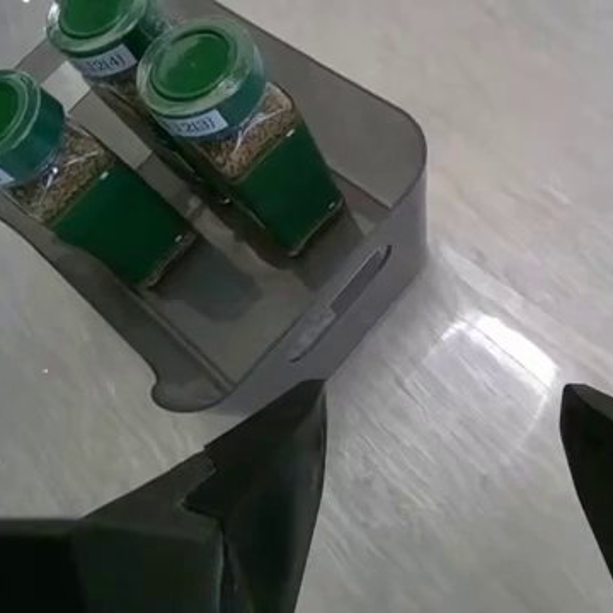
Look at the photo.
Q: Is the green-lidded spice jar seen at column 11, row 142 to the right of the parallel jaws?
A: no
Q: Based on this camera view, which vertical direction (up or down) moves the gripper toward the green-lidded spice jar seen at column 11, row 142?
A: up
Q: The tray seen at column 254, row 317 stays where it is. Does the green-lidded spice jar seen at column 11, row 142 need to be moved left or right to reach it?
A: right
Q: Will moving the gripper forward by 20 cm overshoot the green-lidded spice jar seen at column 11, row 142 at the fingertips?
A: yes
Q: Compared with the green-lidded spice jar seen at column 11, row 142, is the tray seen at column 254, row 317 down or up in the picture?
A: down
